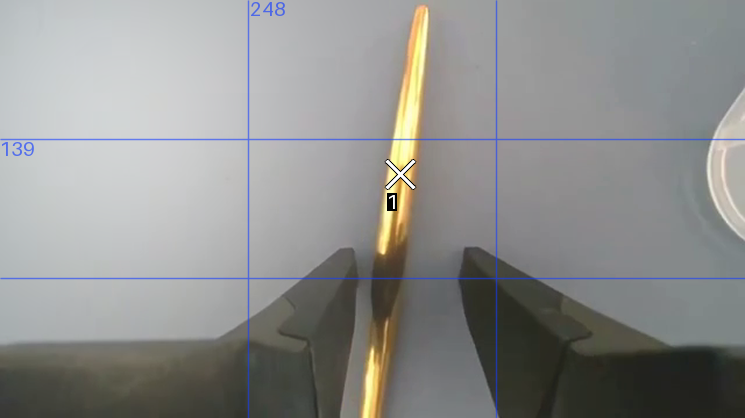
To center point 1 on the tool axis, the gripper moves 0.003m left and 0.029m up.
